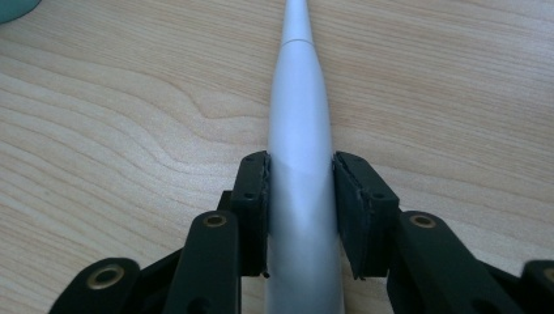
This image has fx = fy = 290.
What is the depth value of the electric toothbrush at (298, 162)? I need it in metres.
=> 0.089
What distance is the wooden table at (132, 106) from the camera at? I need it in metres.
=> 0.143
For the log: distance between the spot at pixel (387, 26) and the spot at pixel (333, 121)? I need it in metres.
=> 0.060
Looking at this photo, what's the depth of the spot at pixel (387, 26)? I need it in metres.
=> 0.143
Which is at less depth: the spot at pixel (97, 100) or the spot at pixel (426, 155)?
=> spot at pixel (426, 155)
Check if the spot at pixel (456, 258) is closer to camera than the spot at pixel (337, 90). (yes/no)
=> yes
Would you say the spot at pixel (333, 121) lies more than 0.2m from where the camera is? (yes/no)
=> no
